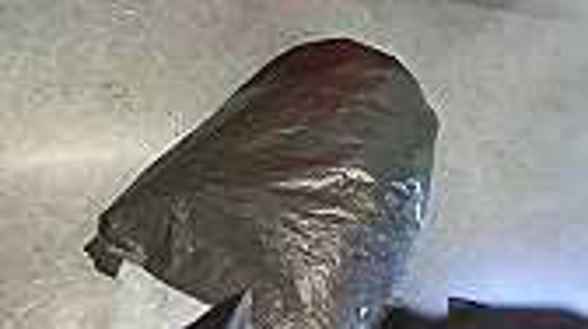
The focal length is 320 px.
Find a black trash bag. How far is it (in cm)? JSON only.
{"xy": [271, 211], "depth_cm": 20.9}
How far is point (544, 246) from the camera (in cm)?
67.8
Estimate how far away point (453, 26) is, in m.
0.777
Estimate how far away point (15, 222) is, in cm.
34.6
